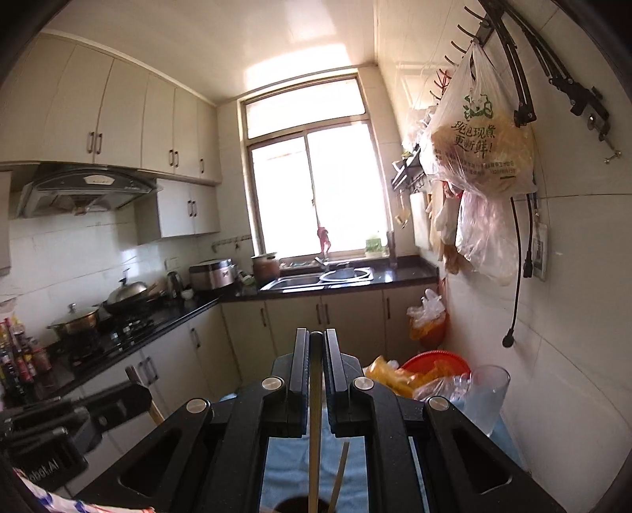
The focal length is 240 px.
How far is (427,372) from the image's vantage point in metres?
0.809

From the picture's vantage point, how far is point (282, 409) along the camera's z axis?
6.8cm

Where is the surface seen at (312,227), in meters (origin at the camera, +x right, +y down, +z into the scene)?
(0.007, -0.388, 2.047)

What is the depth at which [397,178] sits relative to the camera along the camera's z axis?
4.714ft

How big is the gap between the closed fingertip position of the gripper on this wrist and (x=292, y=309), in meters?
1.389

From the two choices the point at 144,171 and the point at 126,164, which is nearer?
the point at 126,164

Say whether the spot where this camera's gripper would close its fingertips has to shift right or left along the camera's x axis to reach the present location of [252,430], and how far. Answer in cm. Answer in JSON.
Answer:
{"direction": "left", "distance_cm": 1.8}

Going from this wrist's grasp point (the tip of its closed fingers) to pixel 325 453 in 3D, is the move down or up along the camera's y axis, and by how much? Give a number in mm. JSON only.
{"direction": "down", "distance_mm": 322}

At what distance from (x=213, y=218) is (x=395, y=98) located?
5.959 feet

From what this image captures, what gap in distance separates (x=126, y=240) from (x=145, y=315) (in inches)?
23.86

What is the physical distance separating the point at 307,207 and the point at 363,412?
80.45 inches

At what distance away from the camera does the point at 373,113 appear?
1.631 meters

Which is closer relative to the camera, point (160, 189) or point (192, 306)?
point (160, 189)

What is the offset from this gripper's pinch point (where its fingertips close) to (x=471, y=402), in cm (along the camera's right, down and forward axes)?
(28.7, 19.8, 19.1)

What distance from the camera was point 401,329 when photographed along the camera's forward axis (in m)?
1.365

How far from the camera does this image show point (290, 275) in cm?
201.3

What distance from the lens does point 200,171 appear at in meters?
1.710

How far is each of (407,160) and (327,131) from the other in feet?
3.538

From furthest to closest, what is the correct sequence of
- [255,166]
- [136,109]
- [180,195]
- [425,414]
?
[255,166], [180,195], [136,109], [425,414]

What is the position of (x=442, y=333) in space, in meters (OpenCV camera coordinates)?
(0.681, 0.316, 1.112)

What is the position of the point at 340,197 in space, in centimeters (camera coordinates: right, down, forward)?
(23.5, -62.8, 193.4)

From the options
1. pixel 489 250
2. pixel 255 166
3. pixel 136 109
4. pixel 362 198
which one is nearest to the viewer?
pixel 489 250

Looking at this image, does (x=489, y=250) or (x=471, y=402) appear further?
(x=489, y=250)

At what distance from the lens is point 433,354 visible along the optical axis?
2.691 ft

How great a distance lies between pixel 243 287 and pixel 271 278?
0.231m

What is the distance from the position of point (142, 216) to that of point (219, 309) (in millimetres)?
894

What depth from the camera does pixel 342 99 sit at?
1.751 meters
